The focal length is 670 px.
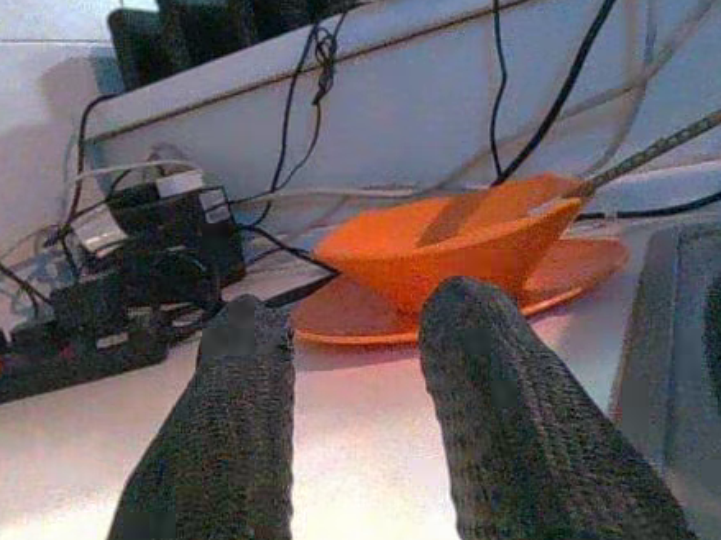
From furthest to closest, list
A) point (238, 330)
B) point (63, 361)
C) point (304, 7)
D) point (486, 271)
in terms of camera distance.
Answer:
point (304, 7) > point (63, 361) > point (486, 271) > point (238, 330)

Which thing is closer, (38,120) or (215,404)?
(215,404)

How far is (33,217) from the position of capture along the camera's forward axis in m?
0.73

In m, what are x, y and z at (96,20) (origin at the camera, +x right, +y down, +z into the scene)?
(-0.349, -0.330, 0.849)

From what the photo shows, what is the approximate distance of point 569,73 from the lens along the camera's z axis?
54.0 centimetres

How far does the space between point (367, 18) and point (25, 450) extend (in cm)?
45.2

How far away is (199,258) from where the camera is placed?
653 mm

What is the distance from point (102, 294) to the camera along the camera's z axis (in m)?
0.48

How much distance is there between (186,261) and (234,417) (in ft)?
1.97

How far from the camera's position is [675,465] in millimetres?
230

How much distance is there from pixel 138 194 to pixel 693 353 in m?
0.54

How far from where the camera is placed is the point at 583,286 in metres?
0.41

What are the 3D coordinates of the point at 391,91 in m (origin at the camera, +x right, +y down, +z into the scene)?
(0.028, -0.165, 0.615)

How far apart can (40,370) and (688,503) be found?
441 millimetres

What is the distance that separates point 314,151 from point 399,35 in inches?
5.61

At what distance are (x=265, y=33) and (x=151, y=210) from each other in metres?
0.24

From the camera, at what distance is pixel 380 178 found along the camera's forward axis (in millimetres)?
644

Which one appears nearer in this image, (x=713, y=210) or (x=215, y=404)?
(x=215, y=404)

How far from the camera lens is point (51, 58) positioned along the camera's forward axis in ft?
2.56

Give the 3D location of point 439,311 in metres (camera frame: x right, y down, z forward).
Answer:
(0.011, 0.006, 0.097)

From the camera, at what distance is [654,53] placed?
0.52 m

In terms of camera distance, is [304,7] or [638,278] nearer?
[638,278]

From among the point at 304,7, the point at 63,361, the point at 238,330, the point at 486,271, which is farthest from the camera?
the point at 304,7
